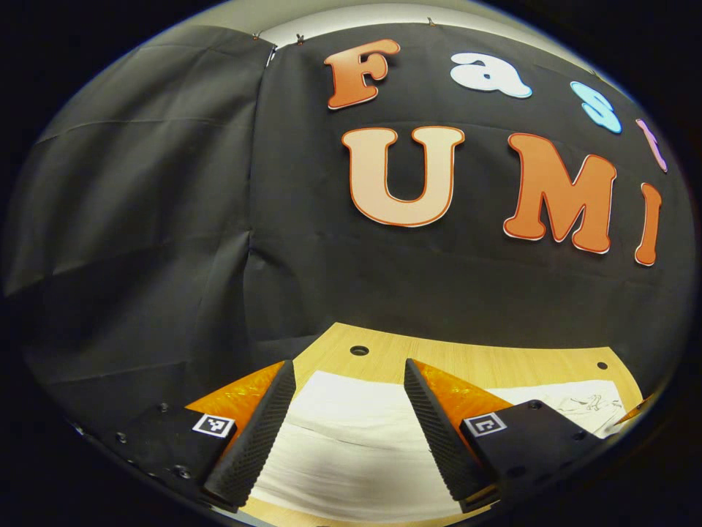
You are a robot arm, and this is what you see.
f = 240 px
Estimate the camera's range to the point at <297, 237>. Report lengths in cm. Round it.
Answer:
73cm
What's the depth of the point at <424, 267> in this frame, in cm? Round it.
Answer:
62cm
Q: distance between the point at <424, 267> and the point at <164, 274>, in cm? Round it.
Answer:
71cm
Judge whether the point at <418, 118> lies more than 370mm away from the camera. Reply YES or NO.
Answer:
YES
